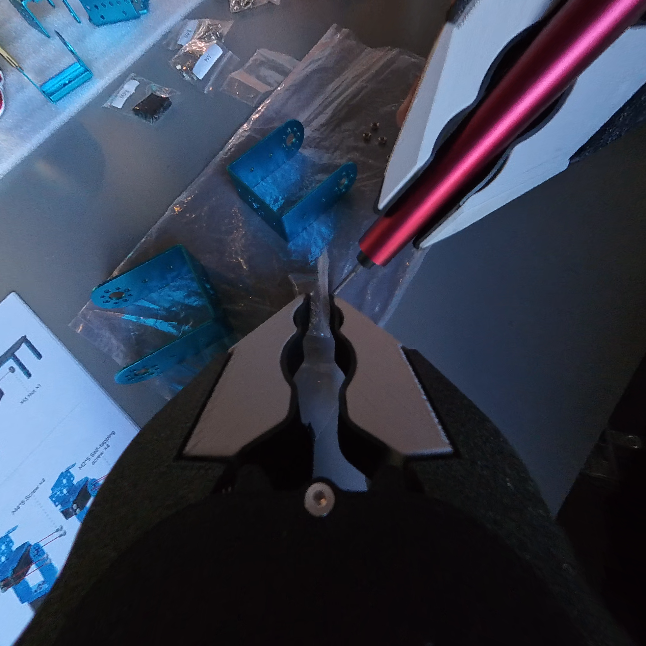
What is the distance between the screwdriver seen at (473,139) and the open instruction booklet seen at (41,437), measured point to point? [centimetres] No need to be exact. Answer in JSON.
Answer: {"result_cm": 27}
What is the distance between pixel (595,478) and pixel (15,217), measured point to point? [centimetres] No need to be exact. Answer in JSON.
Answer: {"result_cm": 42}
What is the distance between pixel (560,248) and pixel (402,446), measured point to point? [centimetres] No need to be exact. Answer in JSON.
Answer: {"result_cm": 18}
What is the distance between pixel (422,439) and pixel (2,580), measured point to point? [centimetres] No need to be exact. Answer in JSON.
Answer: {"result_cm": 23}
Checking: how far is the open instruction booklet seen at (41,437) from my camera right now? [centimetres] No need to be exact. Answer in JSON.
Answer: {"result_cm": 16}
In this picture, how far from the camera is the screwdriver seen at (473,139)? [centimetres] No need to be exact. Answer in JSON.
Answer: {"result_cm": 11}
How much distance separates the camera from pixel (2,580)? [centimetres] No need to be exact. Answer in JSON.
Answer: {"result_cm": 14}
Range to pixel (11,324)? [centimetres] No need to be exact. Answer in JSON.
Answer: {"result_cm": 18}
